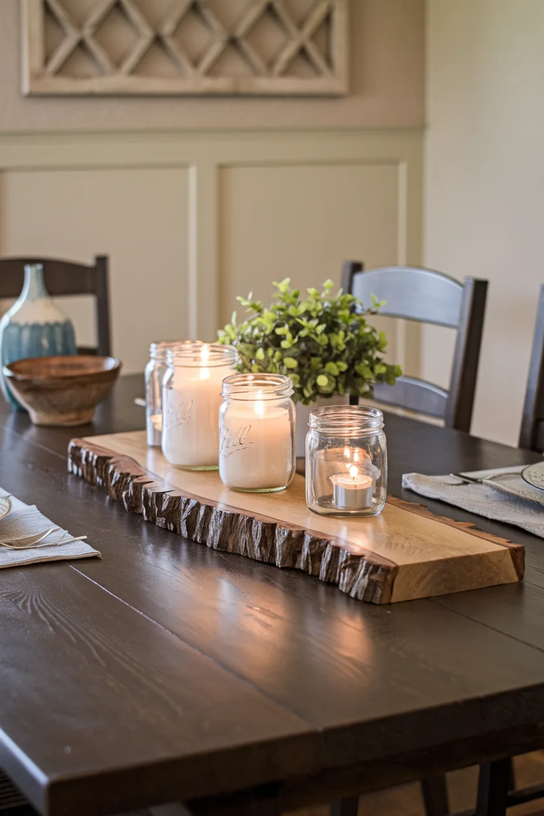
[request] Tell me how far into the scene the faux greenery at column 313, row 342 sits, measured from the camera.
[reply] 2.14m
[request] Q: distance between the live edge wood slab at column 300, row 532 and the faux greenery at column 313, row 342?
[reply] 0.48m
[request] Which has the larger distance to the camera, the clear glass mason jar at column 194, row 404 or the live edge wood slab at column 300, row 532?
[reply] the clear glass mason jar
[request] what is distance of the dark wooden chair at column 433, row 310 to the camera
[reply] 2.83m
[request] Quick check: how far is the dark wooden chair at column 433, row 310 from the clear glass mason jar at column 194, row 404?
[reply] 0.92m
